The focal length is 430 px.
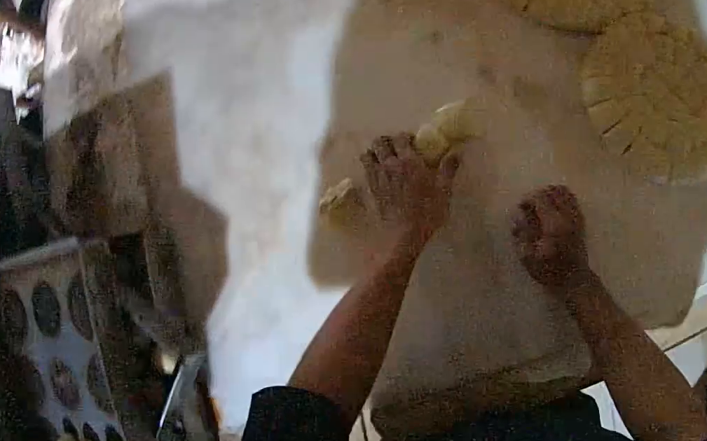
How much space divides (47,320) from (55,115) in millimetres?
456

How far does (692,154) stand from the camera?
1.398ft

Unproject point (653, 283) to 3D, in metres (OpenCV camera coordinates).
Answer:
(0.382, 0.089, 0.453)

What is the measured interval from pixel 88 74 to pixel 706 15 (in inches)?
43.86

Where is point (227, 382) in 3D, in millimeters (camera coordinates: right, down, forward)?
(-191, 247, 602)

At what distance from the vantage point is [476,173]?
1.657 ft

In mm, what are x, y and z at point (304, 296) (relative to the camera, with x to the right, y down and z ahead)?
(-68, 105, 586)

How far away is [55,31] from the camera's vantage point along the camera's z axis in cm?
79.2

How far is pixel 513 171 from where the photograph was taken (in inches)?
19.39

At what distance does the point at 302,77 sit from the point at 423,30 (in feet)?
0.610

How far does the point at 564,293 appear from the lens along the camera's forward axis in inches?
18.80

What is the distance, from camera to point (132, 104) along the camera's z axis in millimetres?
688

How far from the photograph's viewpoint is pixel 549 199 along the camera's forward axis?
48.0 centimetres

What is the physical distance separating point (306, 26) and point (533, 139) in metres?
0.370

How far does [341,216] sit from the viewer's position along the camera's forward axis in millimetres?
556

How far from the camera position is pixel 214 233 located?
0.624m
